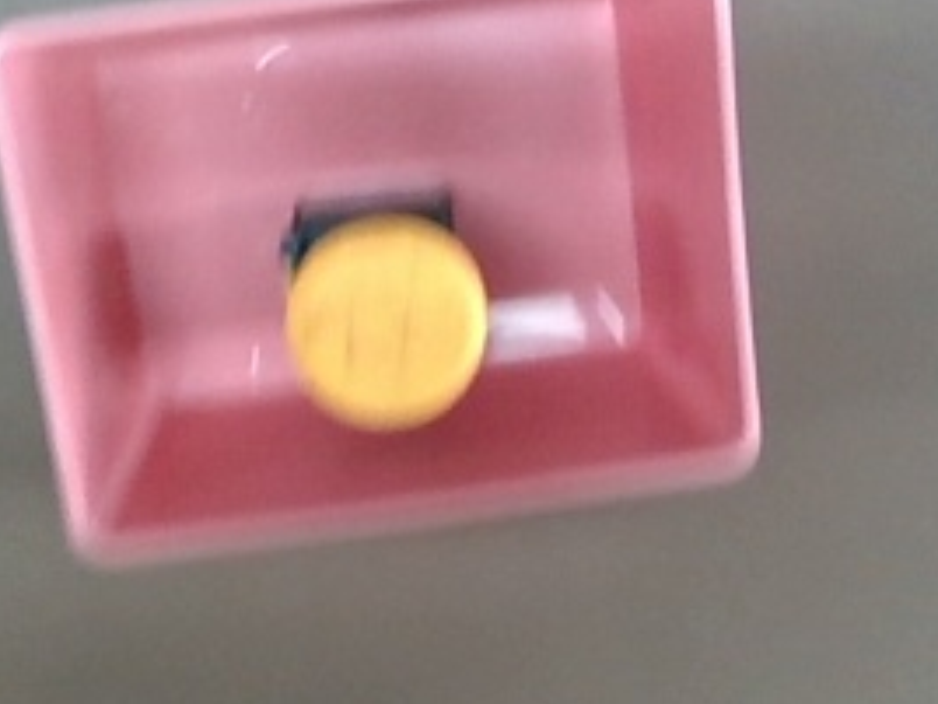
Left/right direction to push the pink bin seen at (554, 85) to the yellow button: left.
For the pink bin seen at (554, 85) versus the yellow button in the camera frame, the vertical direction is up.
